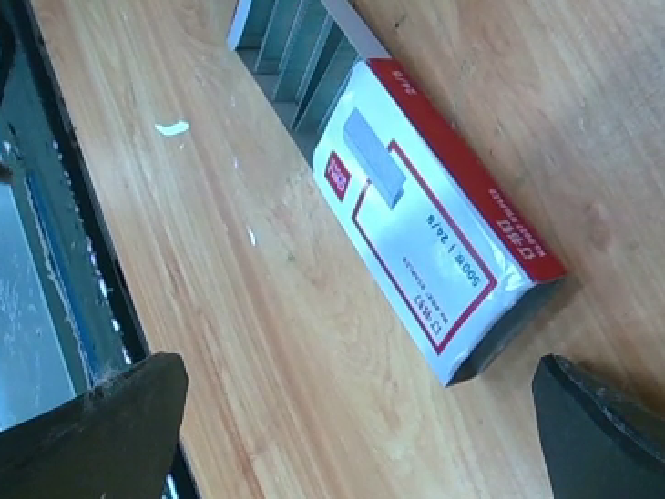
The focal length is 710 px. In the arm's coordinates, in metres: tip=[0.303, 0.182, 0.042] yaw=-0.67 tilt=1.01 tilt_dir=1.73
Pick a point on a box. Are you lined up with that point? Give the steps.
Box: pixel (461, 266)
Where the gripper would land if lowered straight down: (429, 350)
Offset right in the picture ≈ 0.010 m
Offset up in the picture ≈ 0.022 m
Picture right, in the arm's axes = (cos(yaw), sin(yaw)) = (cos(-0.67), sin(-0.67)) = (0.784, -0.621)
Picture up, in the arm's axes = (-sin(yaw), cos(yaw)) = (0.621, 0.784)
Move = offset right * picture right + offset up * picture up = 0.010 * (0.784, -0.621) + 0.022 * (0.621, 0.784) = (0.022, 0.011) m
Goal = tip + move = (0.303, 0.182) + (0.022, 0.011) = (0.325, 0.193) m
Distance to move = sqrt(0.022^2 + 0.011^2) = 0.025 m
Lined up (within 0.02 m)? 0.025 >= 0.02, so no
